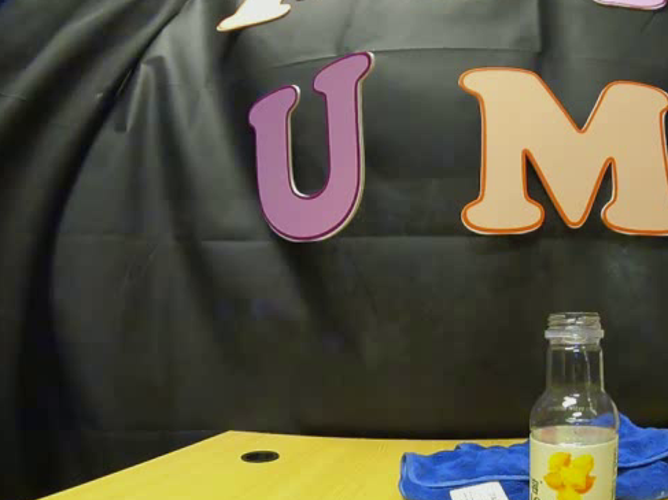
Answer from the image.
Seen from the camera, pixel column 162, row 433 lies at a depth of 70.0 centimeters.
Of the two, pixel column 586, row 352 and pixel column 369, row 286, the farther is pixel column 369, row 286.
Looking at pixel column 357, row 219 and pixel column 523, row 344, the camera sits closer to pixel column 523, row 344.
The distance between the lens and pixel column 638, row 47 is 56.5 centimeters.
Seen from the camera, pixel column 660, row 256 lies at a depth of 49.8 centimeters.
